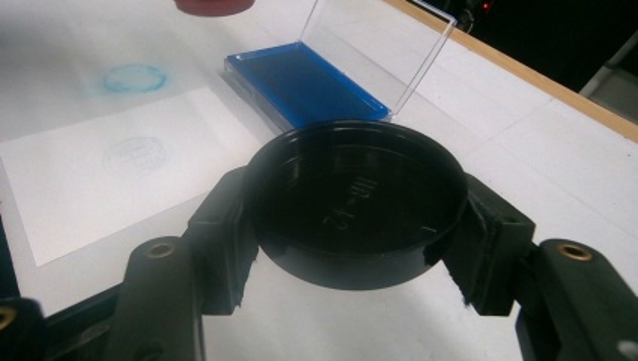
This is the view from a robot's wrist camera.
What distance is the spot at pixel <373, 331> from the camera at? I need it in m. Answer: 0.167 m or so.
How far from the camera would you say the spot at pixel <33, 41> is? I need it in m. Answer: That's 0.294 m.
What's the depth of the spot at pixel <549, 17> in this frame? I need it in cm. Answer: Estimated at 142.3 cm.
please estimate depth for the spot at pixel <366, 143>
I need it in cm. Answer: Around 12.9 cm.
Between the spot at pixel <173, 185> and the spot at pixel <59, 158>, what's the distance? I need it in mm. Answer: Estimated: 77 mm.
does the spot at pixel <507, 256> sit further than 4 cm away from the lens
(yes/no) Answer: Yes
